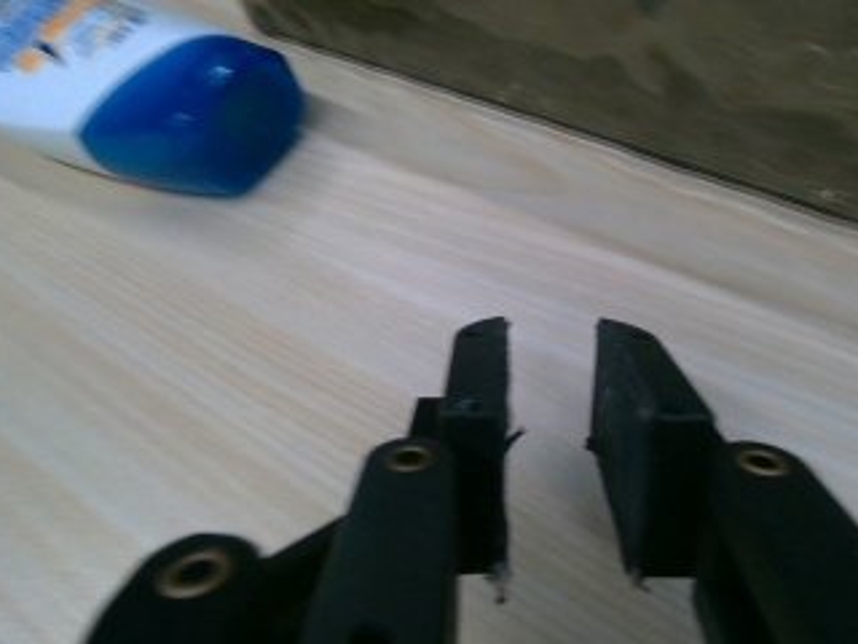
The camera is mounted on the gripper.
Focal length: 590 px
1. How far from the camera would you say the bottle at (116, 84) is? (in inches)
The bottle at (116, 84) sits about 6.3 in away.
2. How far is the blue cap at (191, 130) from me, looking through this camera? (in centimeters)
Estimated at 15.9 cm.
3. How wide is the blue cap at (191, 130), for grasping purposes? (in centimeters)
Just about 5.4 cm.
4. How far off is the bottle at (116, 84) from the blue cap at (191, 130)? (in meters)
They're about 0.025 m apart.
